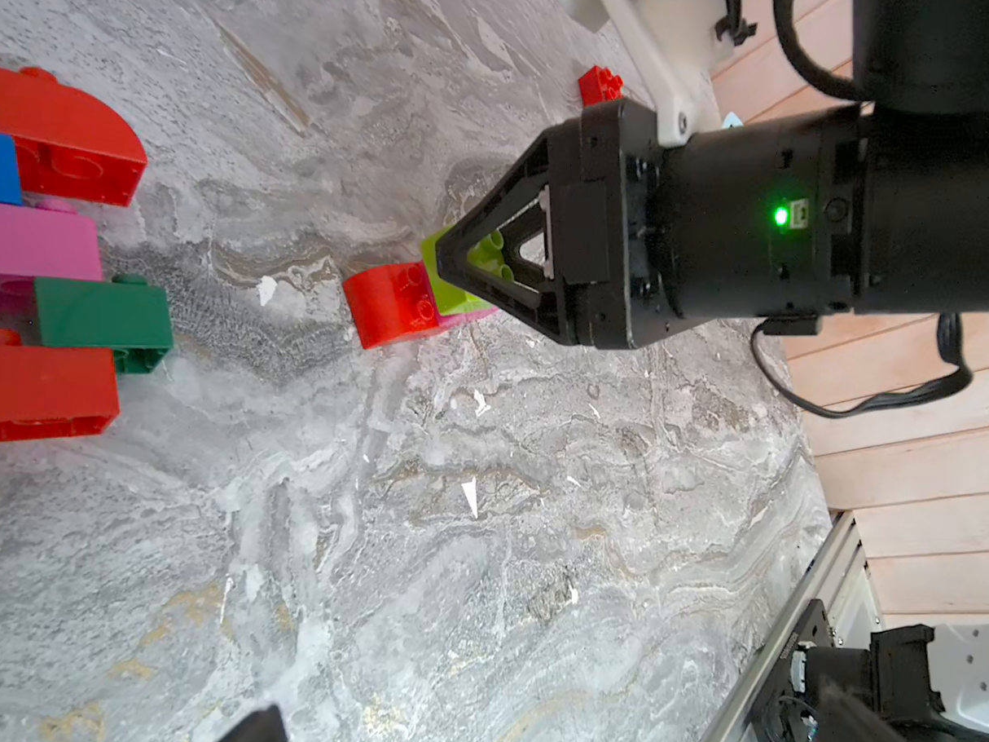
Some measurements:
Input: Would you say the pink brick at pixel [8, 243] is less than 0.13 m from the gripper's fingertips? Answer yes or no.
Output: No.
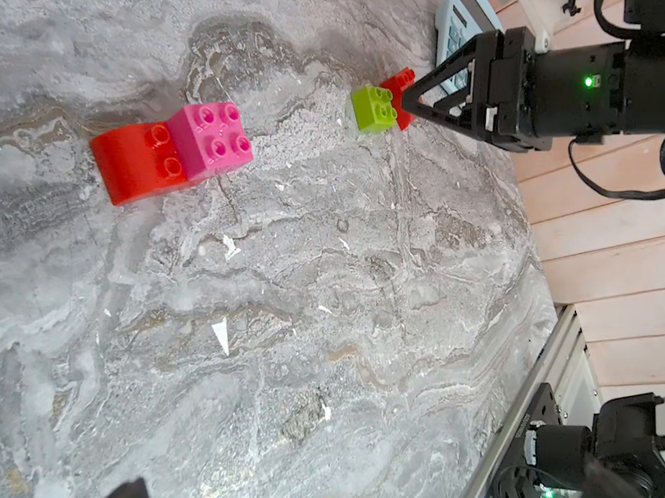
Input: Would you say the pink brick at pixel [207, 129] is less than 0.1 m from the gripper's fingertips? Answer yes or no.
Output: No.
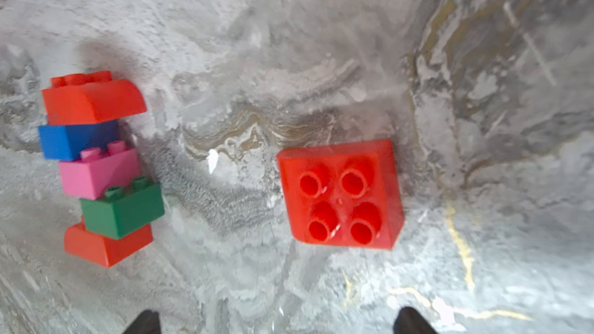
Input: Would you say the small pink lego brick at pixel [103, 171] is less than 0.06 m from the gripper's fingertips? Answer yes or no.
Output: No.
